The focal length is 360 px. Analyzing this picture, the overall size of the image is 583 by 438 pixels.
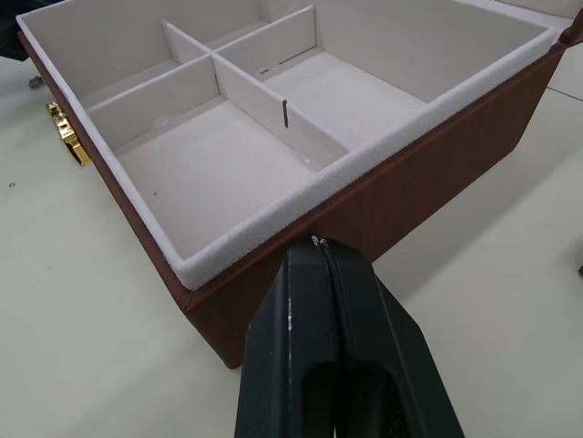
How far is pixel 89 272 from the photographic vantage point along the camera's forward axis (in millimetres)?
156

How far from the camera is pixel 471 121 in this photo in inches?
5.18

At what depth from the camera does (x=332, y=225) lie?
10.9 centimetres

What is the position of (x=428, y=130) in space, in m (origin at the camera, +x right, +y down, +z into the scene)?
(0.047, -0.030, 0.120)

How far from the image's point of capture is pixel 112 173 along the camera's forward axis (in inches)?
4.66

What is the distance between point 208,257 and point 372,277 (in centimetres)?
4.1

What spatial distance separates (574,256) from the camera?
0.136m

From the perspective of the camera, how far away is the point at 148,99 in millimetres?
190

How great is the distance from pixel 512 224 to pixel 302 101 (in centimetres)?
12.5

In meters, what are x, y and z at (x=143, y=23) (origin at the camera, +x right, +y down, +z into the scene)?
(-0.097, -0.128, 0.230)

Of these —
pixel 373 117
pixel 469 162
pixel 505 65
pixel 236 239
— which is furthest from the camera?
pixel 373 117

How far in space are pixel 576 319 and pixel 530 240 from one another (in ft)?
0.110

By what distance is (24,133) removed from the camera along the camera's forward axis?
0.234m

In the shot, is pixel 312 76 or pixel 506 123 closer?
pixel 506 123

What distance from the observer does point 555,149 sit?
6.68 inches

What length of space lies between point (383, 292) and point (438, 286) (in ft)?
0.248

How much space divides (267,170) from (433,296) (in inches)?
3.69

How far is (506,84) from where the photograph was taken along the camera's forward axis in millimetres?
138

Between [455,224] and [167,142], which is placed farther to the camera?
[167,142]

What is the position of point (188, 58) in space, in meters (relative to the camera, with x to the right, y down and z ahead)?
(-0.067, -0.105, 0.232)

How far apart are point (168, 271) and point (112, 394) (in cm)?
6.3

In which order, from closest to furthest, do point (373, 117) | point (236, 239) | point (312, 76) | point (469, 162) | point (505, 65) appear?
point (236, 239), point (505, 65), point (469, 162), point (373, 117), point (312, 76)
